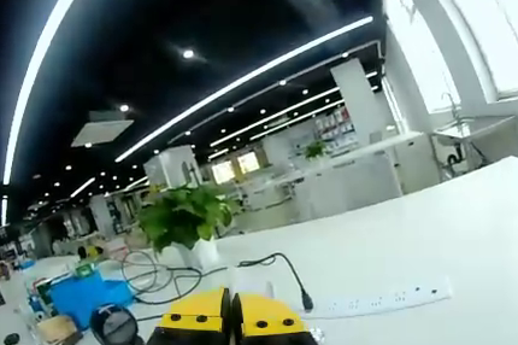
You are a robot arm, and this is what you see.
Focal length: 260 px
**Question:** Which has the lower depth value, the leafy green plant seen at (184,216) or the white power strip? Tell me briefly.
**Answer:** Closer: the white power strip

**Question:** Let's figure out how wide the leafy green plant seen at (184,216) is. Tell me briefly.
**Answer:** About 7.3 inches.

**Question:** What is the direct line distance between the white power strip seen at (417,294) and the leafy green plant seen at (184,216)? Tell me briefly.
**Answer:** Roughly 27.6 inches in a straight line.

